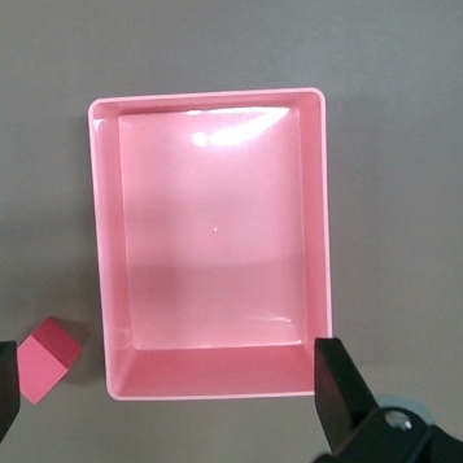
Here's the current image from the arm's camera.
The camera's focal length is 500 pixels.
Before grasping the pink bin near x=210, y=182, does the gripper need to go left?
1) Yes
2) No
2) No

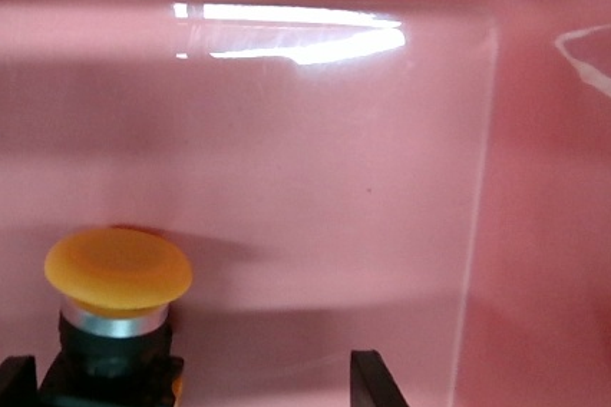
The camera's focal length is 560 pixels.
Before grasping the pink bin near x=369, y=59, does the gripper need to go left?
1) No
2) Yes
1) No

